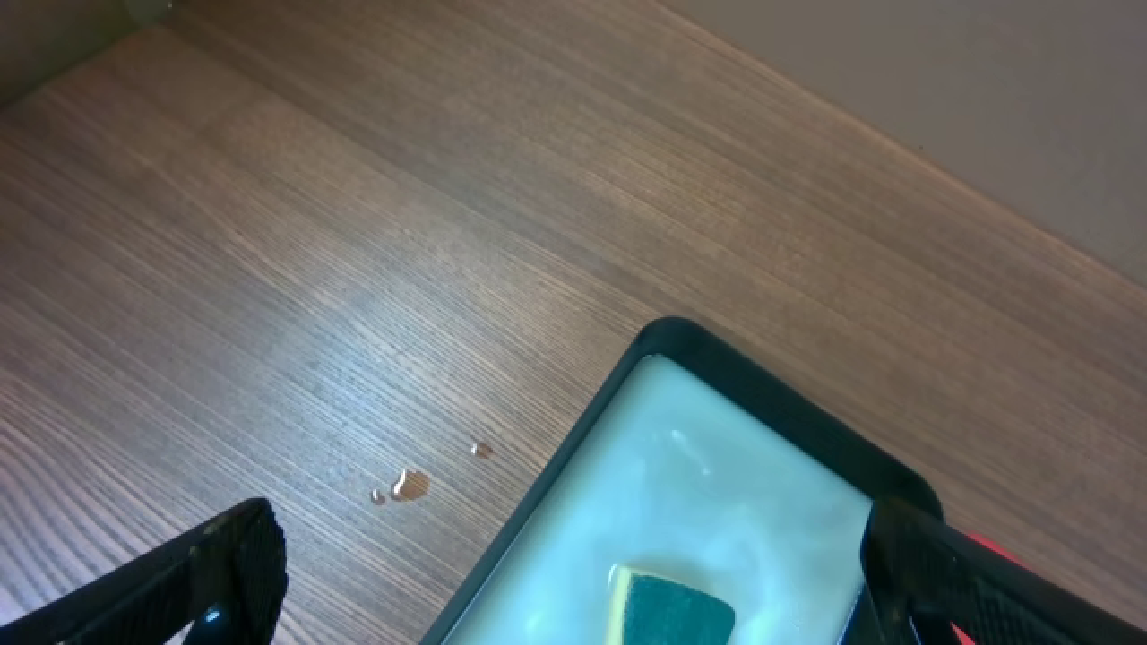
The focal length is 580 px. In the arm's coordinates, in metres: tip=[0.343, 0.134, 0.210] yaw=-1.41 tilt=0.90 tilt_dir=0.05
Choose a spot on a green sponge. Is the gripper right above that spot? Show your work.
Green sponge: at (664, 611)
Going straight down, the gripper lands at: (512, 573)
Error right in the image ≈ 0.069 m
Error up in the image ≈ -0.016 m
Image right, in the arm's axes = (cos(yaw), sin(yaw)) = (cos(-1.41), sin(-1.41)) = (0.160, -0.987)
Image up, in the arm's axes = (-sin(yaw), cos(yaw)) = (0.987, 0.160)
Move = error right * image right + error up * image up = 0.069 * (0.160, -0.987) + (-0.016) * (0.987, 0.160) = (-0.005, -0.071) m
New position = tip + move = (0.343, 0.134) + (-0.005, -0.071) = (0.338, 0.063) m
Distance to move = sqrt((-0.005)^2 + (-0.071)^2) = 0.071 m
Lined up (within 0.02 m)? 0.071 >= 0.02, so no
